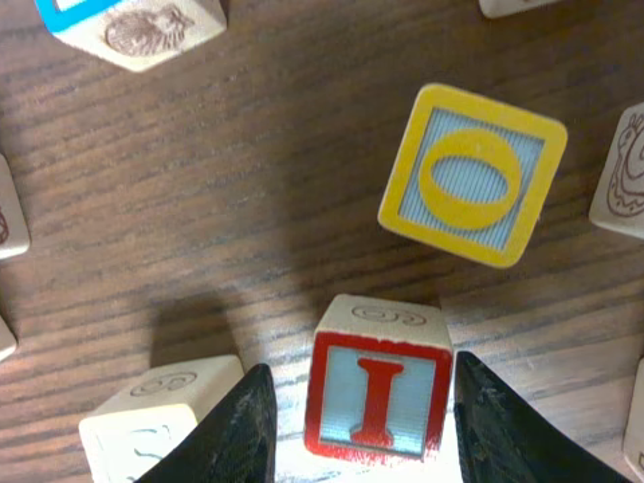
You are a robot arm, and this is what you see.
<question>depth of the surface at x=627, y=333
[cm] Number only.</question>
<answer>10.9</answer>
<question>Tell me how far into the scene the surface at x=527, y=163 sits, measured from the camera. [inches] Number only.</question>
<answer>3.2</answer>
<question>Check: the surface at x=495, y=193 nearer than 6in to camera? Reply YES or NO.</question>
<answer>YES</answer>
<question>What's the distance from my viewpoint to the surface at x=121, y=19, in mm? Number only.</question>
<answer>98</answer>
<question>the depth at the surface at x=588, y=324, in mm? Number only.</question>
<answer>111</answer>
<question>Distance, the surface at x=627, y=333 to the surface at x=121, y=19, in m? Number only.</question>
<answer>0.145</answer>
